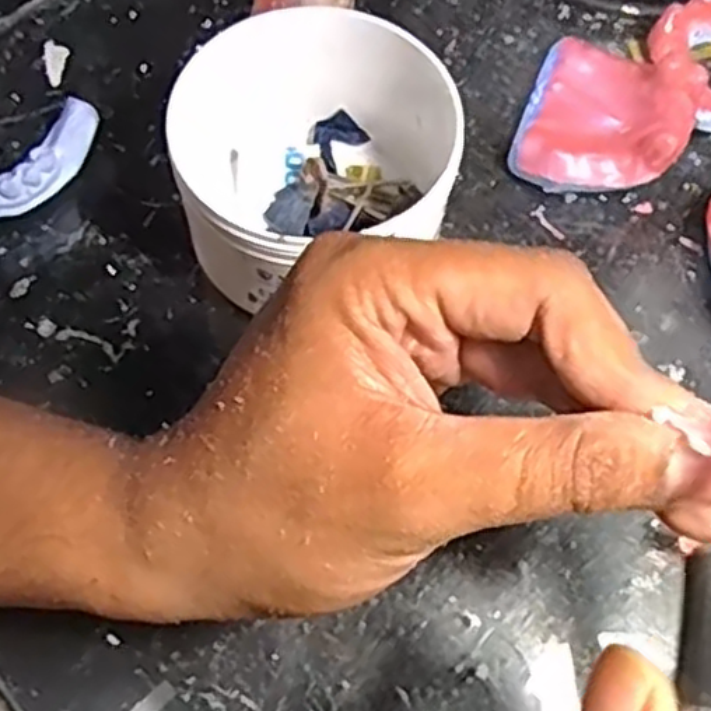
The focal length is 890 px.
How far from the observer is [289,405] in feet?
0.618

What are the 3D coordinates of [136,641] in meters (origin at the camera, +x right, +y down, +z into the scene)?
(-0.066, 0.086, 0.266)

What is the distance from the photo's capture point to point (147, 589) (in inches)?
8.10

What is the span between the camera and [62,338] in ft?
1.018

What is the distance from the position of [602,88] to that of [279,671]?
0.244 m

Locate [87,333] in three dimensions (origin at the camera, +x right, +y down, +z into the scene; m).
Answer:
(-0.094, -0.008, 0.311)

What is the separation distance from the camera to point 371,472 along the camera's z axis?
181mm

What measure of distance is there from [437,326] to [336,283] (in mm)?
23

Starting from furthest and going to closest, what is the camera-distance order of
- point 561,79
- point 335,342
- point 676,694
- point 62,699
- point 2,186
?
point 561,79 > point 2,186 > point 62,699 > point 335,342 > point 676,694

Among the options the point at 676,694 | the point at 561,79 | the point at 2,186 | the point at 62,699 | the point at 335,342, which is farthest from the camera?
the point at 561,79

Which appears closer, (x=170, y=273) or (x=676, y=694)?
(x=676, y=694)

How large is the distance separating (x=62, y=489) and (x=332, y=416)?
2.80 inches

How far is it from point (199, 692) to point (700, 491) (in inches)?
6.25

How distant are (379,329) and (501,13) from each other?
244mm

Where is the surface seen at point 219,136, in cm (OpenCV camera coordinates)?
(-5.0, -8.0, 32.6)

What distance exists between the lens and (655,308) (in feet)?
1.056

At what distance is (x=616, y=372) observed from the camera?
0.183 m

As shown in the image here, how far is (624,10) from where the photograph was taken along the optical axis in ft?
1.226

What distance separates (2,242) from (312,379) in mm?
188

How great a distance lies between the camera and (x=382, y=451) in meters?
0.182

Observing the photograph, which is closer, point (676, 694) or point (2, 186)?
point (676, 694)

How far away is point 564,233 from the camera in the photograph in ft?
1.112

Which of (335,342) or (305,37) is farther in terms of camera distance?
(305,37)
